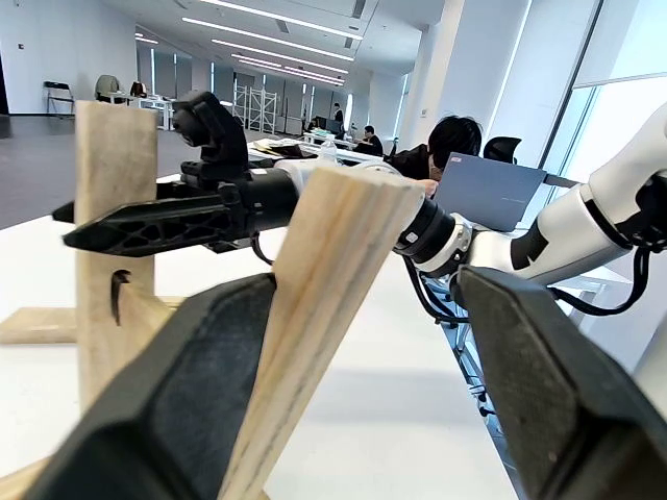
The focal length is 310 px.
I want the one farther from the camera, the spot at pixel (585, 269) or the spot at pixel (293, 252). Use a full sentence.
Of the two, the spot at pixel (585, 269) and the spot at pixel (293, 252), the farther is the spot at pixel (585, 269).
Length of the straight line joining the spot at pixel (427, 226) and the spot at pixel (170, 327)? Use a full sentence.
The segment joining the spot at pixel (427, 226) and the spot at pixel (170, 327) has a length of 264 millimeters.
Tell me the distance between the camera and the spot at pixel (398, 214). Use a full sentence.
From the viewpoint of this photo, the spot at pixel (398, 214) is 104 millimeters away.
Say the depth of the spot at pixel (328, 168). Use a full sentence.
The z-distance from the camera to the spot at pixel (328, 168) is 98 millimeters.
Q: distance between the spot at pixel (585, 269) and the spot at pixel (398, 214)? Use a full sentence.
The distance from the spot at pixel (585, 269) to the spot at pixel (398, 214) is 252 millimeters.
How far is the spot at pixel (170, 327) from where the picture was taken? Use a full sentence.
Along the camera's viewing axis, the spot at pixel (170, 327) is 60 millimeters out.
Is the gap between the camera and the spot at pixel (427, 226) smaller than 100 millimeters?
No
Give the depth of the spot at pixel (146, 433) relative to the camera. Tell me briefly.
The spot at pixel (146, 433) sits 47 millimeters from the camera.
